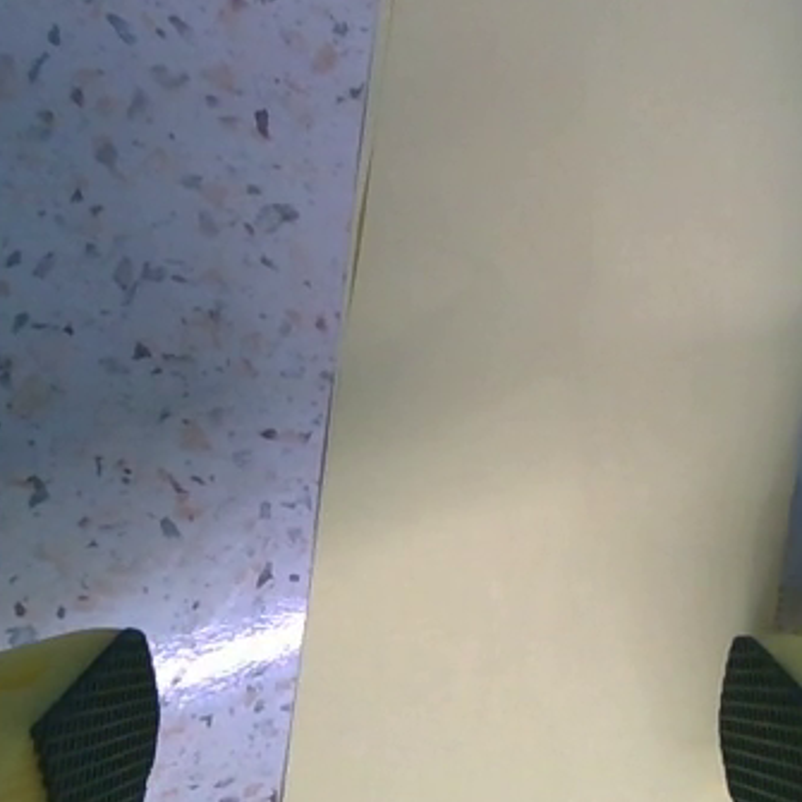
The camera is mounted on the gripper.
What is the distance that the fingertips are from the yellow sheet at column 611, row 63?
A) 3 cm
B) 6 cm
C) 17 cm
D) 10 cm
D) 10 cm
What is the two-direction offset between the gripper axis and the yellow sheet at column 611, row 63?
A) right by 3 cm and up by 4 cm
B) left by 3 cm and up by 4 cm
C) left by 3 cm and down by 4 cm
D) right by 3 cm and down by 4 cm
A) right by 3 cm and up by 4 cm
